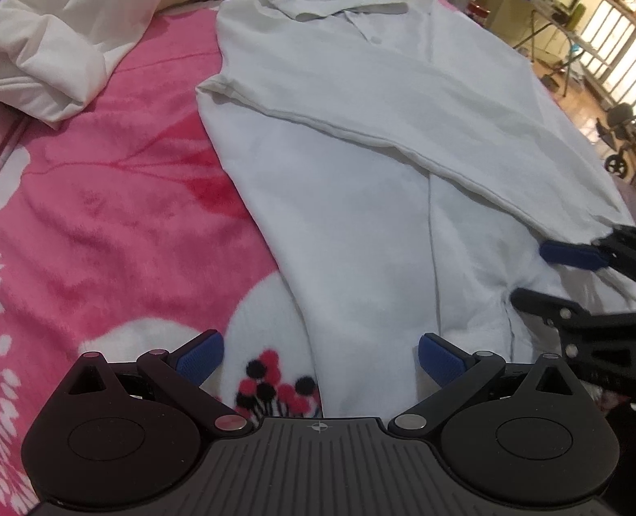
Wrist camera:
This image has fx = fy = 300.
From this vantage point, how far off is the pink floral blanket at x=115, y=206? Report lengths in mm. Looks like 153 millimeters.
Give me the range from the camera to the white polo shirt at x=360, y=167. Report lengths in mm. Depth: 176 millimeters.
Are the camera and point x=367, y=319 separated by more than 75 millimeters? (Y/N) Y.
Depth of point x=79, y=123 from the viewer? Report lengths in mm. The depth is 170 millimeters.
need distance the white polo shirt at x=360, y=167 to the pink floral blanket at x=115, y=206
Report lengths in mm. The distance is about 152 millimeters.
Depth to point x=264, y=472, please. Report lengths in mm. Somewhere near 46 millimeters.
